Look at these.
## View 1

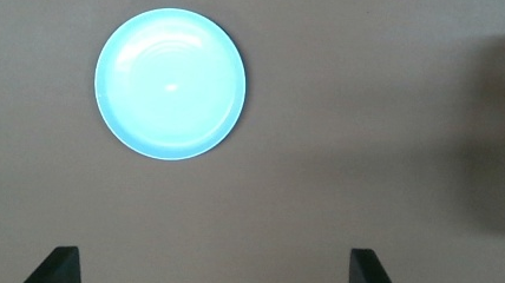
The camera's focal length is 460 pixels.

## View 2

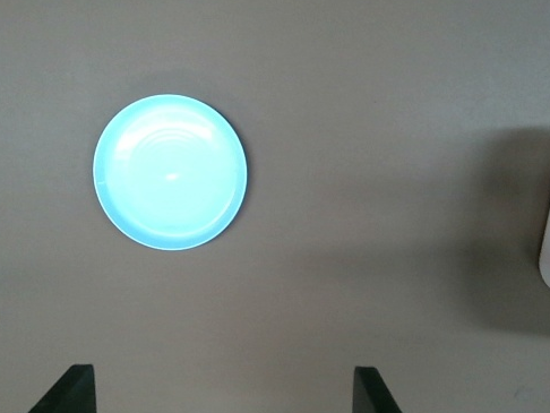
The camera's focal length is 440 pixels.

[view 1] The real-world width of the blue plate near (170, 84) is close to 18.7 centimetres.
